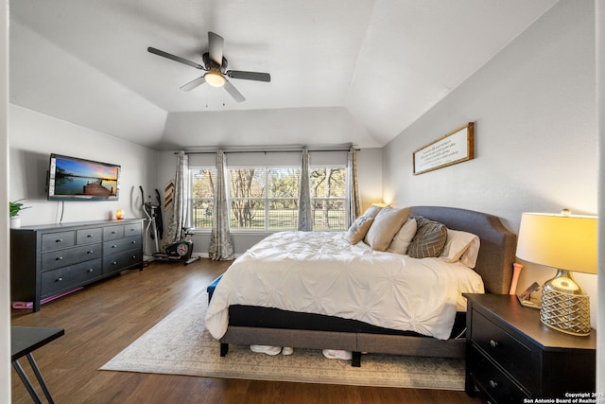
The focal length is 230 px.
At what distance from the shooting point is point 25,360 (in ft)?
5.67

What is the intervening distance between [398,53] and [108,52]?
3130mm

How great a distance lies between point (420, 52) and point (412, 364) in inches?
104

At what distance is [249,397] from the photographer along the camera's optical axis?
1434 mm

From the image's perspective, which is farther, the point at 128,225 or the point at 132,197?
the point at 132,197

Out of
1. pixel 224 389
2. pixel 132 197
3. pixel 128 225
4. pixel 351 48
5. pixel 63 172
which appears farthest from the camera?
pixel 132 197

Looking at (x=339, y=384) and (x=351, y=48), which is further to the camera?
(x=351, y=48)

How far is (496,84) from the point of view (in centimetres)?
178

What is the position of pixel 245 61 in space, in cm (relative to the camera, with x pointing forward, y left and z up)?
(268, 68, 165)

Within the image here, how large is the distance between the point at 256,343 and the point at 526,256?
1771 mm

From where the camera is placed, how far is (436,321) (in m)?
1.58

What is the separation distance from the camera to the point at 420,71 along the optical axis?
232cm

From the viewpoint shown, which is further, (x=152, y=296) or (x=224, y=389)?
(x=152, y=296)

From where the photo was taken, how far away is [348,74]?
2.93 meters

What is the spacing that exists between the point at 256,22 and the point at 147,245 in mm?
4734

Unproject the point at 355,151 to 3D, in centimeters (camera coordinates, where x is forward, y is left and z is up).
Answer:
(468, -110, 103)

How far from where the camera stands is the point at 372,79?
9.25ft

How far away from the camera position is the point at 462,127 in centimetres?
213

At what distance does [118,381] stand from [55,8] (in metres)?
3.08

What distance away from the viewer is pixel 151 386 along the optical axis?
152 centimetres

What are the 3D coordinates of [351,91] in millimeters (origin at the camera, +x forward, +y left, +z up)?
(3326, -713, 1620)

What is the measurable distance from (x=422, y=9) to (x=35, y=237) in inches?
172

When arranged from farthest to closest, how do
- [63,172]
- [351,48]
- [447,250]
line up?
[63,172] > [351,48] > [447,250]
